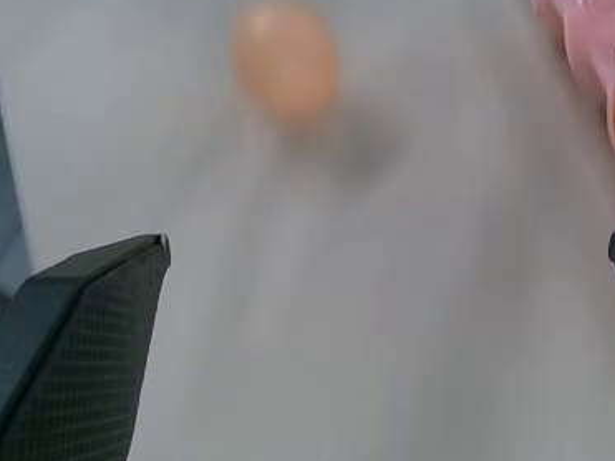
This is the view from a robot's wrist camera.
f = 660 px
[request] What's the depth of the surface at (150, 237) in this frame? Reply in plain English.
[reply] Close to 10.1 centimetres.
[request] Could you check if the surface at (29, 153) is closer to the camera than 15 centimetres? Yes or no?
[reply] No
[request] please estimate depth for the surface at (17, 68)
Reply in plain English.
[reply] It's 28.5 centimetres away.
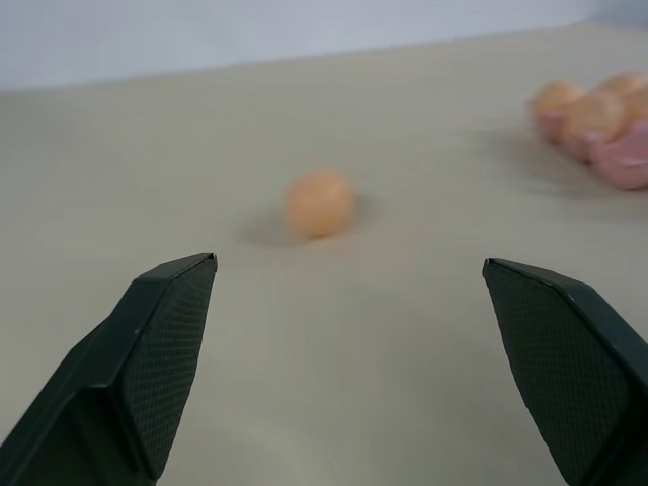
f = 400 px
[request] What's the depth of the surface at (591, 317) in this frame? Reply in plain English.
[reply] Close to 6.6 centimetres.
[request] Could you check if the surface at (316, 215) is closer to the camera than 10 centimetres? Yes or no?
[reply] No
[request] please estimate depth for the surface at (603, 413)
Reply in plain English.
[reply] It's 6.0 centimetres away.
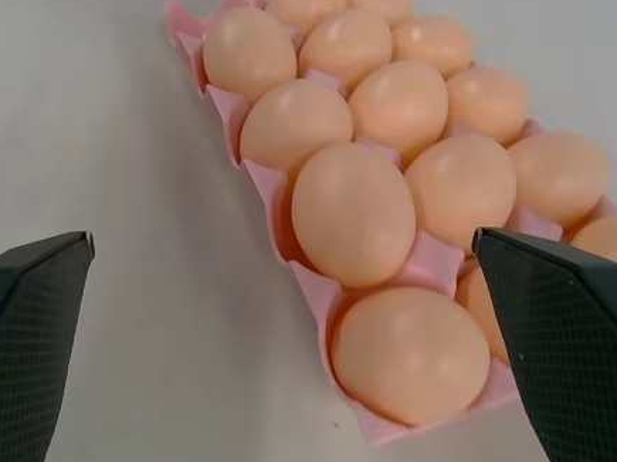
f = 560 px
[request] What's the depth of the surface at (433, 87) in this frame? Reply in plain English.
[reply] Close to 23.0 centimetres.
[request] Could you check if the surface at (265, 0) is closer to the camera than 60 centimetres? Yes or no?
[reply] Yes
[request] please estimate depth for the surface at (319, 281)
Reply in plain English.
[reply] It's 17.8 centimetres away.
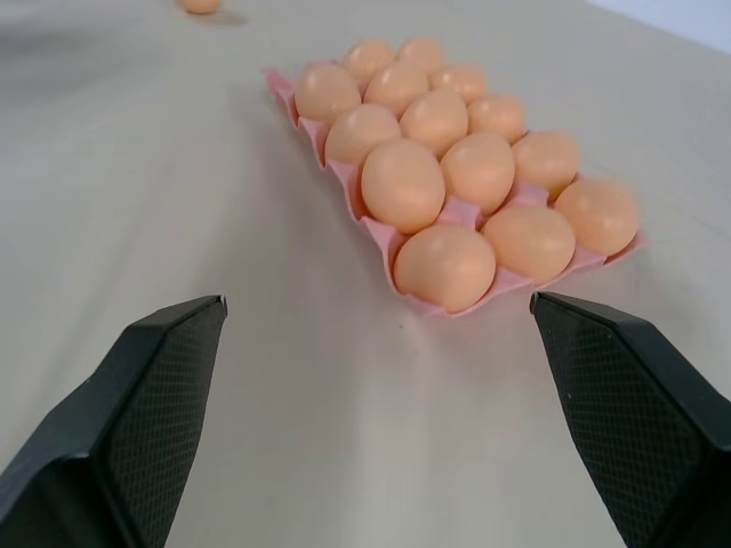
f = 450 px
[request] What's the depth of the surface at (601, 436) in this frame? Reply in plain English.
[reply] Close to 7.5 centimetres.
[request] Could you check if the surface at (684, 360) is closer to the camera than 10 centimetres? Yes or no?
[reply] Yes
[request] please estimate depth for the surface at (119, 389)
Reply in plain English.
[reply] It's 6.1 centimetres away.
